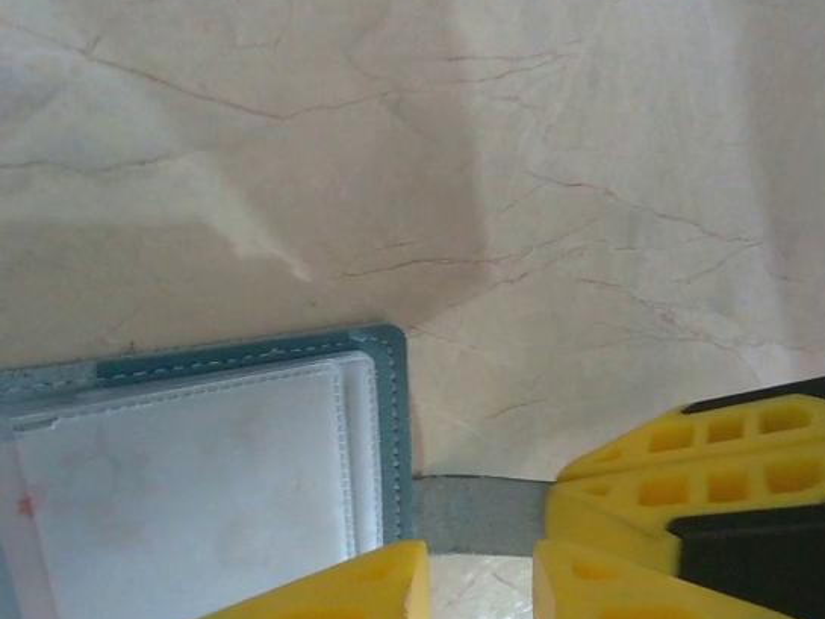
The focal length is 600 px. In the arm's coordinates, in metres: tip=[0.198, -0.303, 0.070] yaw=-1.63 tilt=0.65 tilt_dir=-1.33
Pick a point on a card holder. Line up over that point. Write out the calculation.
Card holder: pixel (386, 421)
Where the gripper would land: (359, 468)
Offset right in the image ~ 0.008 m
Offset up in the image ~ 0.008 m
Image right, in the arm's axes = (cos(yaw), sin(yaw)) = (cos(-1.63), sin(-1.63)) = (-0.059, -0.998)
Image up, in the arm's axes = (-sin(yaw), cos(yaw)) = (0.998, -0.059)
Move = offset right * image right + offset up * image up = 0.008 * (-0.059, -0.998) + 0.008 * (0.998, -0.059) = (0.008, -0.008) m
New position = tip + move = (0.198, -0.303) + (0.008, -0.008) = (0.206, -0.311) m
Distance to move = sqrt(0.008**2 + (-0.008)**2) = 0.011 m
Lined up before the move (within 0.02 m)? 0.011 < 0.02, so yes
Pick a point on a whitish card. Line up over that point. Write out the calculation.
Whitish card: pixel (180, 497)
Where the gripper would land: (359, 468)
Offset right in the image ~ -0.034 m
Offset up in the image ~ 0.005 m, ignoring height (the point only appears below the landing spot because of the viewpoint)
Image right, in the arm's axes = (cos(yaw), sin(yaw)) = (cos(-1.63), sin(-1.63)) = (-0.059, -0.998)
Image up, in the arm's axes = (-sin(yaw), cos(yaw)) = (0.998, -0.059)
Move = offset right * image right + offset up * image up = -0.034 * (-0.059, -0.998) + 0.005 * (0.998, -0.059) = (0.007, 0.034) m
New position = tip + move = (0.198, -0.303) + (0.007, 0.034) = (0.205, -0.269) m
Distance to move = sqrt(0.007**2 + 0.034**2) = 0.035 m
Lined up before the move (within 0.02 m)? 0.035 >= 0.02, so no
